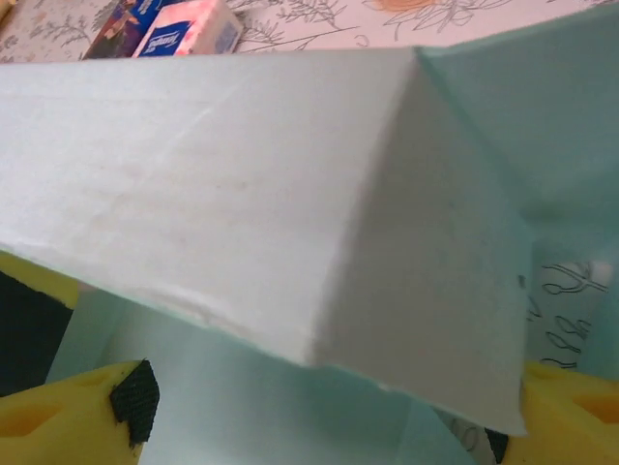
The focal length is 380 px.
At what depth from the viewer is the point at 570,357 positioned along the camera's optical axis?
0.360 feet

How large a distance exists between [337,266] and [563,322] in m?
0.109

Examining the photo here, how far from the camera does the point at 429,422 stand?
4.61 inches

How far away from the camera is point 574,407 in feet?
0.213

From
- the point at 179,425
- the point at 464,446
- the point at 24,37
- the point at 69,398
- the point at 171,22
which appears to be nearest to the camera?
the point at 69,398

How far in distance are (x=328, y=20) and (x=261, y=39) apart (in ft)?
0.142

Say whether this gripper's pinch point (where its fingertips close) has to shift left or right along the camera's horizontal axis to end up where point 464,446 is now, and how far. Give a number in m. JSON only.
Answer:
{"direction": "right", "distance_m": 0.044}

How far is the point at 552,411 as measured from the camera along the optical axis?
66 millimetres

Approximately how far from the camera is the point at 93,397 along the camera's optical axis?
70 millimetres

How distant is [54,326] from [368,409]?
11.4 cm

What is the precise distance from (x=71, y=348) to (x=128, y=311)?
1.51 inches

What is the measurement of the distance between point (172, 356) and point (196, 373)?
1.6 cm

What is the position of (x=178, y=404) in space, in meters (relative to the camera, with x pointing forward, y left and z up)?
(0.154, 0.055, -0.071)

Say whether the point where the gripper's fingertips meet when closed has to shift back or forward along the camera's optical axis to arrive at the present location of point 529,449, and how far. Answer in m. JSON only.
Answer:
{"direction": "back", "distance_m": 0.020}

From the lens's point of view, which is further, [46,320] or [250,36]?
[250,36]

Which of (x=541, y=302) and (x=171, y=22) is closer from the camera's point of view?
(x=541, y=302)

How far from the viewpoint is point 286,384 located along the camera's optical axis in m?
0.140

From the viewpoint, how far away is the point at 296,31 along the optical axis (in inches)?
8.53

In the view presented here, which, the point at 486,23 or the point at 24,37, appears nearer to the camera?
the point at 486,23

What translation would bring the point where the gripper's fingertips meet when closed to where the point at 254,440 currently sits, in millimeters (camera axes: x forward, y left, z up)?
(43, 22, -40)

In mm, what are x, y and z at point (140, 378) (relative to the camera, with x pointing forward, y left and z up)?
(86, 39, -33)

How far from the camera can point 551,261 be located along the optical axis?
0.397 ft

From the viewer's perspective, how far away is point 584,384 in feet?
0.240

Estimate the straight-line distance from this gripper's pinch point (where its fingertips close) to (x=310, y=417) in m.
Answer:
0.048

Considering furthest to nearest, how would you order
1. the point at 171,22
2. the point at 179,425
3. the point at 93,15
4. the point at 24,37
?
the point at 24,37 > the point at 93,15 > the point at 171,22 > the point at 179,425

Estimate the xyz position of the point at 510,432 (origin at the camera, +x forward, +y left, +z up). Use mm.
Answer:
(72, -38, -39)

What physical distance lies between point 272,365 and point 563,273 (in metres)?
0.106
